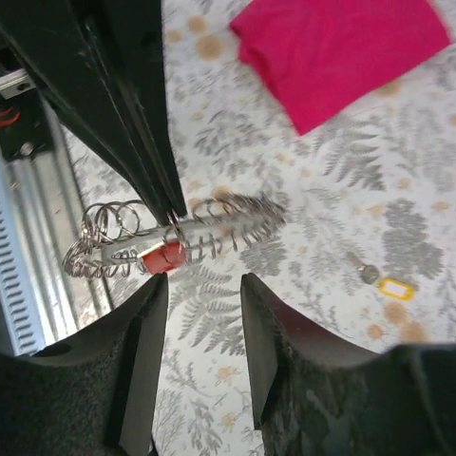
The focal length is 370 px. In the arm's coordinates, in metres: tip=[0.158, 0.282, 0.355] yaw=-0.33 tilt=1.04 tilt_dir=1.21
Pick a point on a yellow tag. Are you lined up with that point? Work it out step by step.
Yellow tag: pixel (389, 287)
Going straight down, the gripper lands at: (194, 289)
Offset right in the image ≈ 0.263 m
Offset up in the image ≈ 0.002 m
Image right, in the arm's axes = (cos(yaw), sin(yaw)) = (cos(-0.33), sin(-0.33)) = (0.946, -0.324)
Image up, in the arm's axes = (-sin(yaw), cos(yaw)) = (0.324, 0.946)
Move = offset right × image right + offset up × image up = 0.263 × (0.946, -0.324) + 0.002 × (0.324, 0.946) = (0.249, -0.083) m
New position = tip + move = (0.158, 0.282) + (0.249, -0.083) = (0.407, 0.199) m
Length of the move = √(0.249² + (-0.083)²) = 0.262 m
Lined up (within 0.02 m)? 0.262 ≥ 0.02, so no
